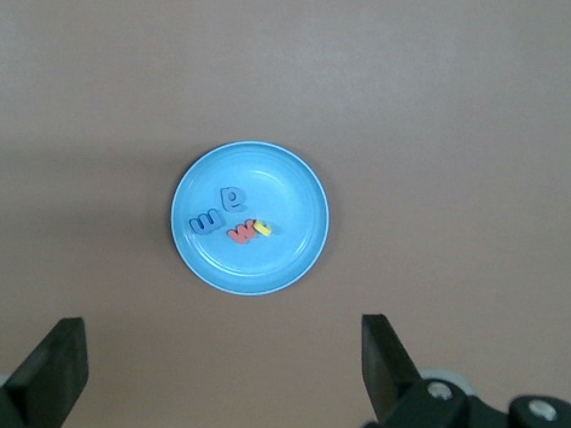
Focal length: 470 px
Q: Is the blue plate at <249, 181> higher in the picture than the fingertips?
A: yes
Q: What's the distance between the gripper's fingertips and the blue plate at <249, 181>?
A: 43.7 cm
